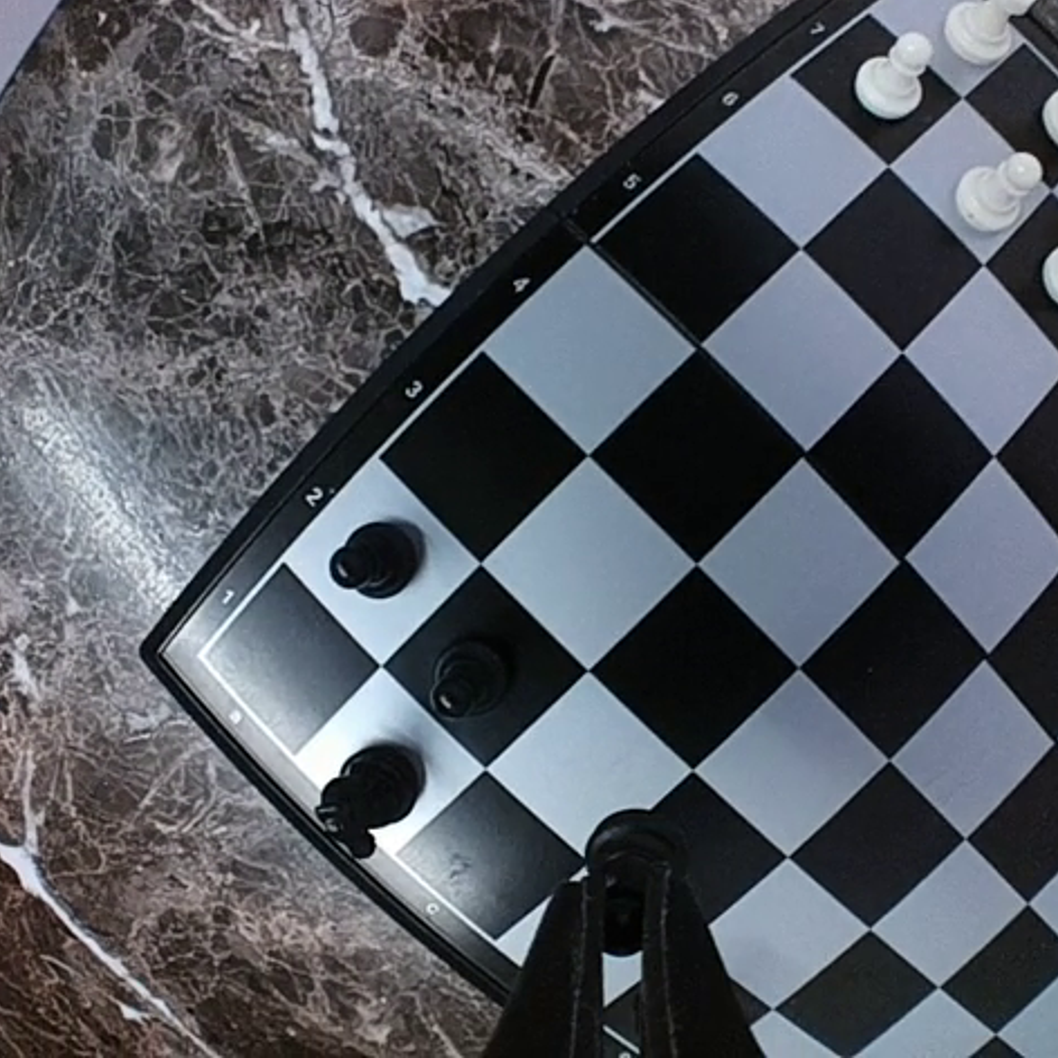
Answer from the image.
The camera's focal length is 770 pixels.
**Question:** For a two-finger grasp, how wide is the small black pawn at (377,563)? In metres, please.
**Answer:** About 0.015 metres across.

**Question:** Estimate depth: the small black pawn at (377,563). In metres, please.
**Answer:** The depth is 0.145 metres.

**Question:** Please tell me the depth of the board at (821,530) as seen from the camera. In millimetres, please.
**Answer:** The depth is 158 millimetres.

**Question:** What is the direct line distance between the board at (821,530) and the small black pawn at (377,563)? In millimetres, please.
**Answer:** approx 91 millimetres

